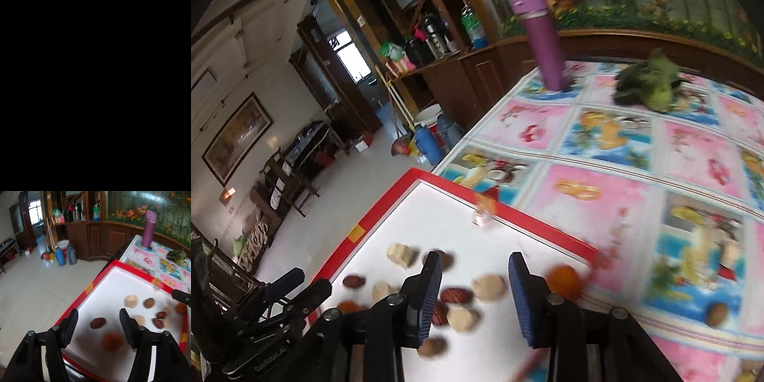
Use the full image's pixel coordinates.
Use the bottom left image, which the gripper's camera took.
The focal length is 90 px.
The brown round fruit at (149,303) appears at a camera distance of 16.7 cm.
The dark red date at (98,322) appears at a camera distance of 14.7 cm.
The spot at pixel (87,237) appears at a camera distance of 125.2 cm.
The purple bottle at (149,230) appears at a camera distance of 34.0 cm.
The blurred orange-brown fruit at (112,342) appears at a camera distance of 11.4 cm.
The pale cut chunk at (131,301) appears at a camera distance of 16.6 cm.
